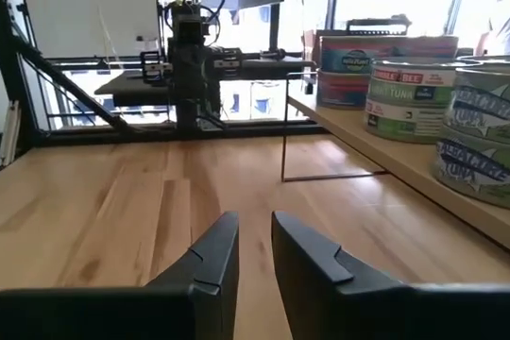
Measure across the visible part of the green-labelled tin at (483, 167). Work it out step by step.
Real size: about 3.2 cm
Edges: (475, 197), (491, 142)
Apparent size = sqrt((491 - 475)^2 + (197 - 142)^2) = 57 px
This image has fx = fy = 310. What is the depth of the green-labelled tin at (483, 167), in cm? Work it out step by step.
Depth = focal length * real size / apparent size = 310 * 3.2 / 57 = 17.4 cm
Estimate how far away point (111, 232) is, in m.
0.40
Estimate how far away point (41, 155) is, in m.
0.66
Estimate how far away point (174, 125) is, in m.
0.76
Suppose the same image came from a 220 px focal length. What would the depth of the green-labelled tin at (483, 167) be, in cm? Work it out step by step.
Depth = focal length * real size / apparent size = 220 * 3.2 / 57 = 12.4 cm
